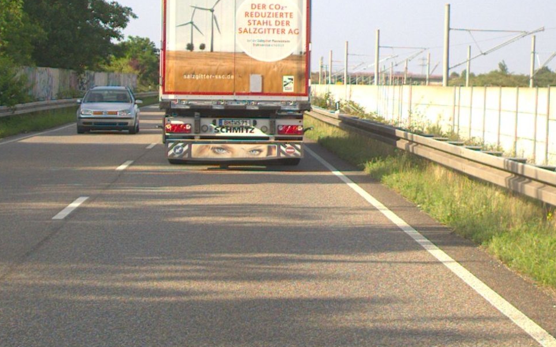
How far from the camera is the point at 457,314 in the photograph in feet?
43.1

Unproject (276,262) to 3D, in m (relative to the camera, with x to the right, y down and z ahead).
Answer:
(-0.01, 0.74, 16.66)

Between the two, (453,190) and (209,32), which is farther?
(209,32)

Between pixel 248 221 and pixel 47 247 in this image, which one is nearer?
pixel 47 247

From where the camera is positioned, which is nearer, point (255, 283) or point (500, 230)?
point (255, 283)

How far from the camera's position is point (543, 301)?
13.9 metres

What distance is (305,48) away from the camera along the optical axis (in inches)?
1275

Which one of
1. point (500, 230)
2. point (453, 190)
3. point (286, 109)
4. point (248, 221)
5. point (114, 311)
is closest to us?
point (114, 311)

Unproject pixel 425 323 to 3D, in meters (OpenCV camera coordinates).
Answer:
(0.94, 0.95, 12.67)

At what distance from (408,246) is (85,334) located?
6990 mm

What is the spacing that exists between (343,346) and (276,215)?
10889 mm

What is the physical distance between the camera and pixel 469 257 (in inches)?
678

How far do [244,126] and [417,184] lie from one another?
34.0 feet

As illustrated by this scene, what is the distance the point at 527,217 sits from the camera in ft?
65.7

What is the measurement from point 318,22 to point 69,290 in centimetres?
1834

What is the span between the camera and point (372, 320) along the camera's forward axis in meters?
12.8

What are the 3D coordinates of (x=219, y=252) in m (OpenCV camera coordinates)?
(-0.51, 0.70, 17.55)

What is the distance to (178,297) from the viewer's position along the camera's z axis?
551 inches

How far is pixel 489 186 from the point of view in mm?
26056

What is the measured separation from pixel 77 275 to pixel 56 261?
1024 millimetres

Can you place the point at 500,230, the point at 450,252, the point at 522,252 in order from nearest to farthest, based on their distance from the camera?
1. the point at 522,252
2. the point at 450,252
3. the point at 500,230

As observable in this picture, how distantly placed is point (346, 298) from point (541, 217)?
6.79 m

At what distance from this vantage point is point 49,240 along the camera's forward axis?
18.6 meters
